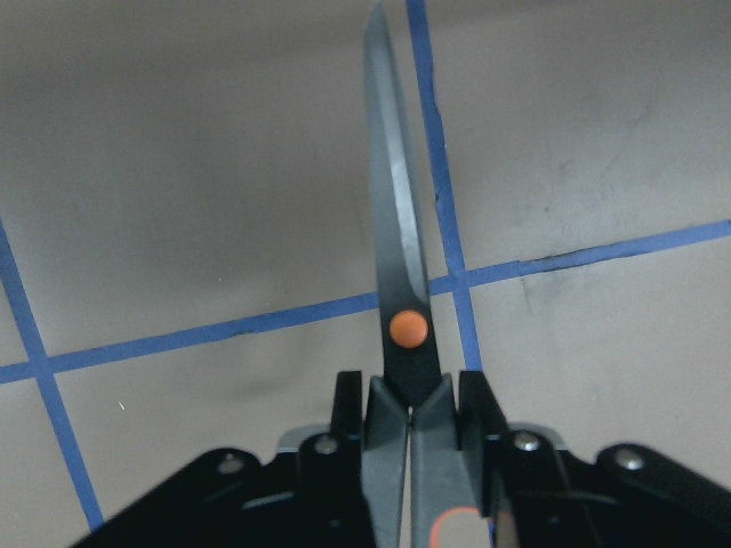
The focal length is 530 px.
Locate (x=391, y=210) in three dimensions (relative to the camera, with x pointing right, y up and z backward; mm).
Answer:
(6, 17, -145)

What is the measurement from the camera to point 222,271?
0.29 metres

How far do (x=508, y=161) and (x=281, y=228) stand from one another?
13.4 centimetres

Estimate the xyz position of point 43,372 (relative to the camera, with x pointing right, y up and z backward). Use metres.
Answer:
(-0.179, -0.055, -0.289)

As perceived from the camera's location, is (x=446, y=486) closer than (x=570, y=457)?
No

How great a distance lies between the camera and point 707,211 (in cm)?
31.6

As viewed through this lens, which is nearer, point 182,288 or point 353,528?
point 353,528

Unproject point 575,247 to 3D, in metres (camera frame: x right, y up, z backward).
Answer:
(0.120, 0.015, -0.311)

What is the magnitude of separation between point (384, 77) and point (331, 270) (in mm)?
161

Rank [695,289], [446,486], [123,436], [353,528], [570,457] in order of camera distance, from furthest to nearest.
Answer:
[695,289] > [123,436] > [446,486] > [570,457] > [353,528]

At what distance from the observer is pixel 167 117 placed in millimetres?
279

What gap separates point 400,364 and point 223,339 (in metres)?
0.17

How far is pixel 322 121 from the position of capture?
0.29 metres

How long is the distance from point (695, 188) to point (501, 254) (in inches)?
4.87

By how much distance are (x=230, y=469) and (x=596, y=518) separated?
0.230 ft

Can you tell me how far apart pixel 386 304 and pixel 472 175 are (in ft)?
0.56

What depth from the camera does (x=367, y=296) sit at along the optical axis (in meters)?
0.30

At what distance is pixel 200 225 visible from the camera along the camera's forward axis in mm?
287

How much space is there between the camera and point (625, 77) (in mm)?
302

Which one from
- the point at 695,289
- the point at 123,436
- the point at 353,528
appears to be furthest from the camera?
the point at 695,289

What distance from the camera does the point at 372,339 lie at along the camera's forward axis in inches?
11.98

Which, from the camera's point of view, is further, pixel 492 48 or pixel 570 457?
pixel 492 48

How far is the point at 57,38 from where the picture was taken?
0.27m
